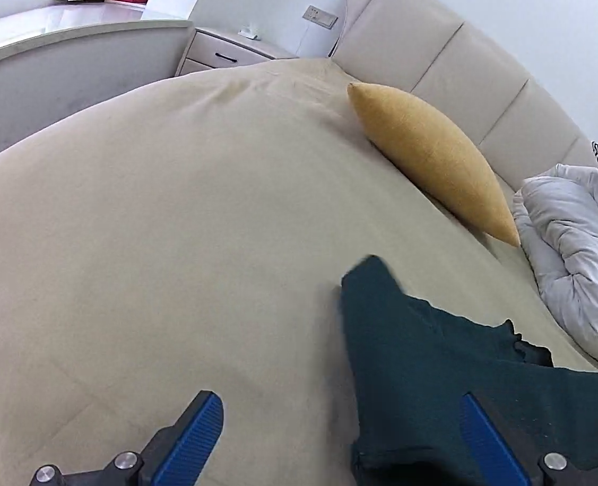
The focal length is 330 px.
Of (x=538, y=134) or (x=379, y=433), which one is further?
(x=538, y=134)

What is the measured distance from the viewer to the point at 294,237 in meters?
0.252

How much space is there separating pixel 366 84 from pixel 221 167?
31.2 cm

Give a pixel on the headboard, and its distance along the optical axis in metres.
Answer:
(473, 84), 1.258 metres

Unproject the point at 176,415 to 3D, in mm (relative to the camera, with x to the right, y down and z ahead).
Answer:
(-55, 71, 119)

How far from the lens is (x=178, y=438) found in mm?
77

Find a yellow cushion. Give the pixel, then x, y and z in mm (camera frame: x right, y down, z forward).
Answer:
[435, 158], at (212, -142, 475)

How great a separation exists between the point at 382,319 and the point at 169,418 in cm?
14.4

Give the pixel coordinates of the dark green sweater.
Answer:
[446,386]

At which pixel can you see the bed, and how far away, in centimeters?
[128,264], 16.4 centimeters

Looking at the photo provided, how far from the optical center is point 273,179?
30.3 cm

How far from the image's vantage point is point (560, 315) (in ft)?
1.566

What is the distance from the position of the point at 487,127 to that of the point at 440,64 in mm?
384

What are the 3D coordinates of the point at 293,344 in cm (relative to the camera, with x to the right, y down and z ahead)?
(-0.4, 5.7, 17.7)

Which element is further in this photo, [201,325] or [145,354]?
[201,325]

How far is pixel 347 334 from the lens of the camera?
0.194 meters

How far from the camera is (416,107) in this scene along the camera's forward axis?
47.8cm

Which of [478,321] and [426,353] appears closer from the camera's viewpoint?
[426,353]

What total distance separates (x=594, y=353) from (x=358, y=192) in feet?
1.922

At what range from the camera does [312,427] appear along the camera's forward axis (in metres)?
0.142

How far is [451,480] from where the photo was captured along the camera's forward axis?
120mm
